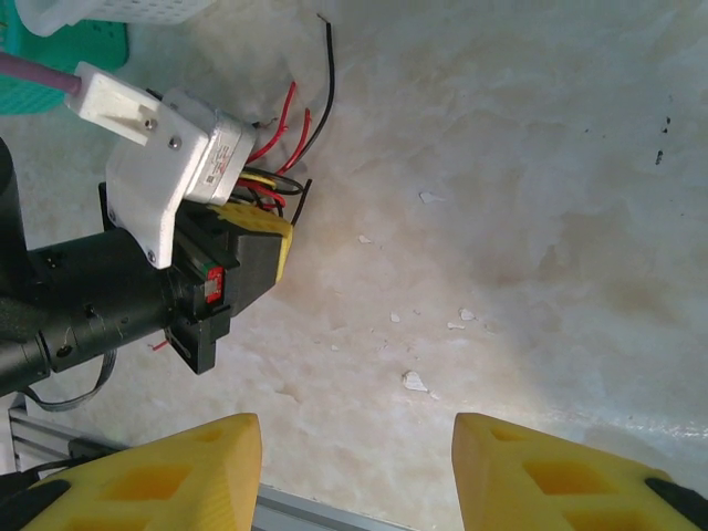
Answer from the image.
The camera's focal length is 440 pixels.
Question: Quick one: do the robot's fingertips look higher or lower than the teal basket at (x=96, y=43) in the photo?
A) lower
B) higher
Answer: A

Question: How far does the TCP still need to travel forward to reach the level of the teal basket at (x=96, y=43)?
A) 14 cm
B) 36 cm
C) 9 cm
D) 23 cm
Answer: B

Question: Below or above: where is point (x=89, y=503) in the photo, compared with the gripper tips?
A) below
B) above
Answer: A

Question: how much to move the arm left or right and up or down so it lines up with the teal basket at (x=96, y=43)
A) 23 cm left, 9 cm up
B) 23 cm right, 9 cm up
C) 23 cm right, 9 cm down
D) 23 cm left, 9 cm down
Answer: A

